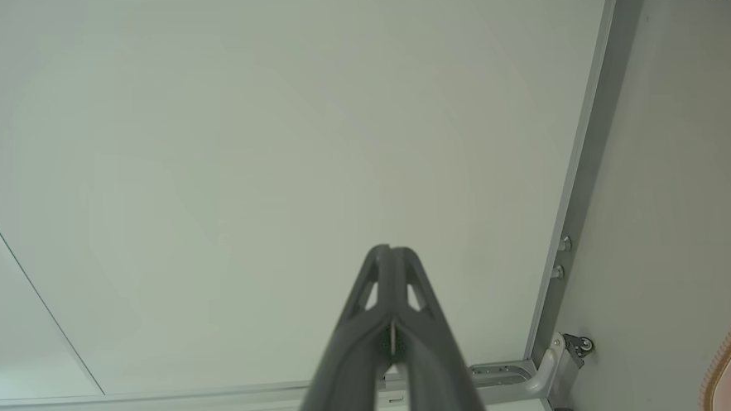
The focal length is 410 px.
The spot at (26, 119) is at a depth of 71.8 cm.
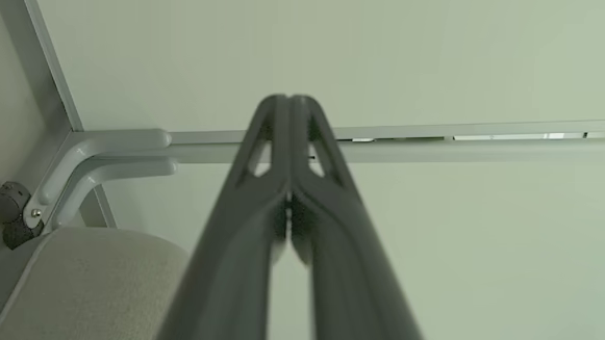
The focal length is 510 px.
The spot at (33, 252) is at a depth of 71.9 cm.
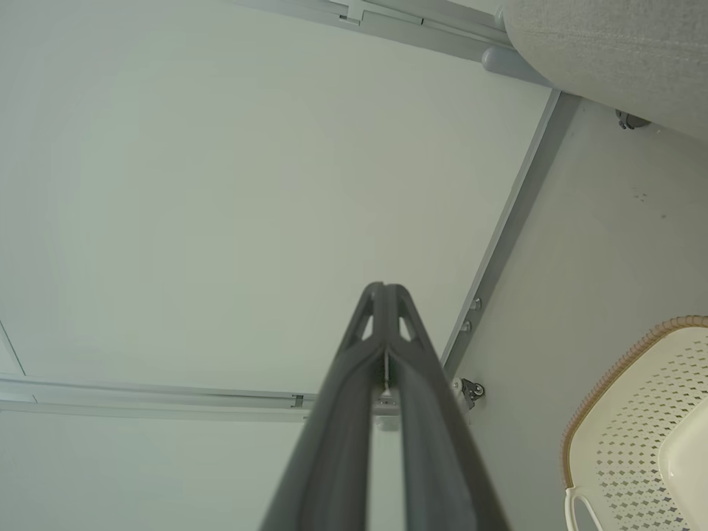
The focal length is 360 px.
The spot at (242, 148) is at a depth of 71.8 cm.
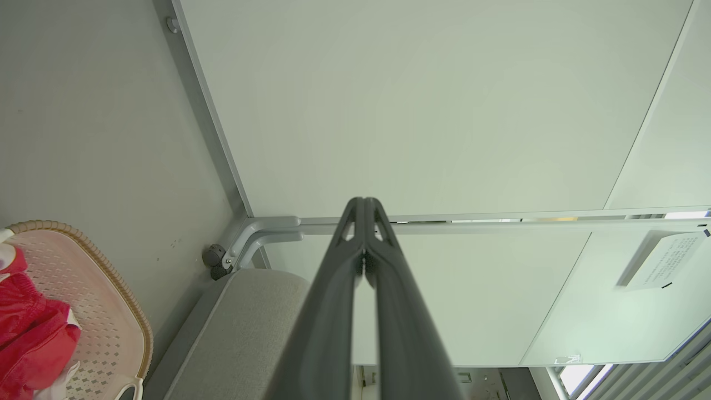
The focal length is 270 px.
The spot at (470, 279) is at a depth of 103.9 cm.
